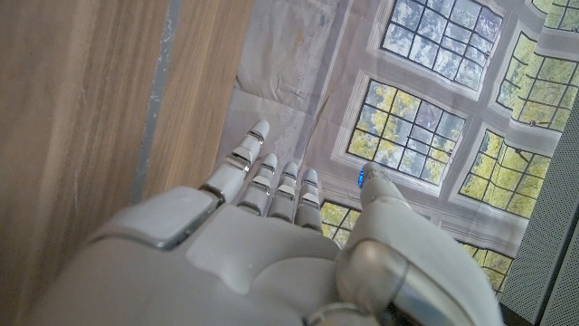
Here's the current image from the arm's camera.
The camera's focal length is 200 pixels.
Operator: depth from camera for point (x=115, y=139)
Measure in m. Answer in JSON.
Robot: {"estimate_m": 0.16}
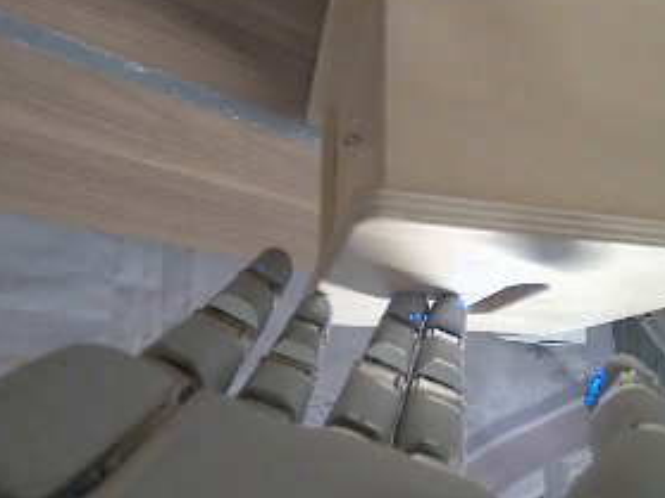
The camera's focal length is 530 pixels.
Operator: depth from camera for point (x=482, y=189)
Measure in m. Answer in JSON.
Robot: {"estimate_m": 0.11}
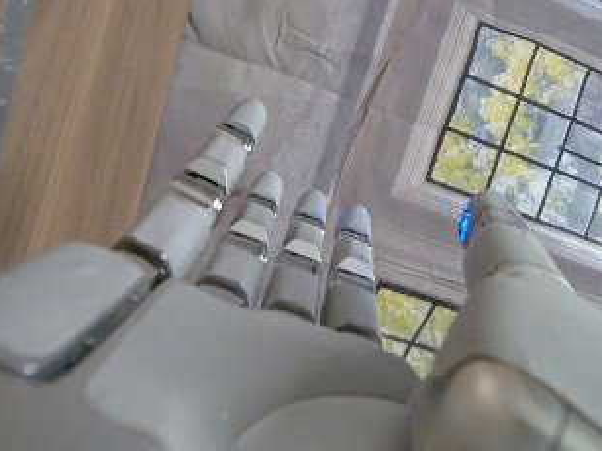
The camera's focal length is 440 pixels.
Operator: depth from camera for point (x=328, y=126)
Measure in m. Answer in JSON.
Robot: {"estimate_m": 0.45}
